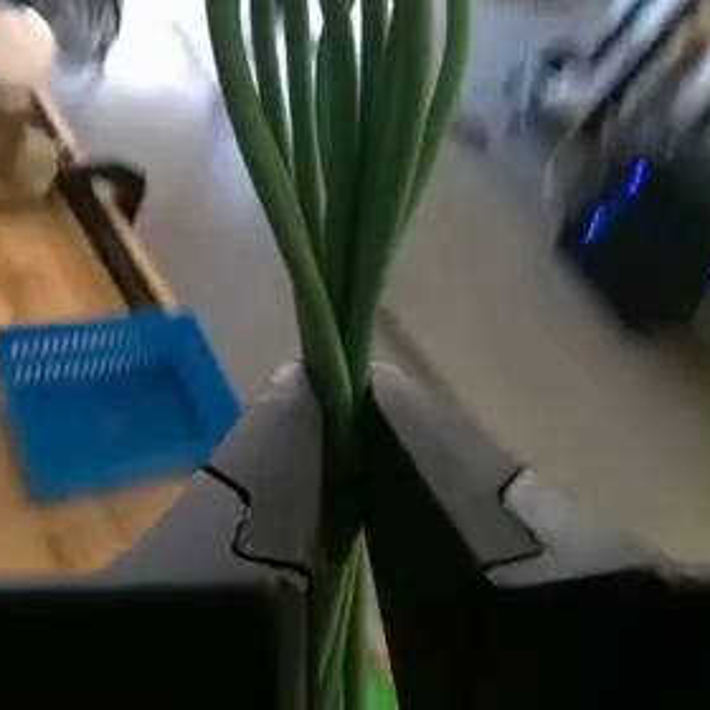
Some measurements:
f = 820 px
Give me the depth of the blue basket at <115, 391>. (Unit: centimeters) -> The camera is 60.0 cm from the blue basket at <115, 391>.
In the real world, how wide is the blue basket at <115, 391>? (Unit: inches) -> My estimate is 4.4 in.
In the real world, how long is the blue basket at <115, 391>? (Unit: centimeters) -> close to 15.7 cm
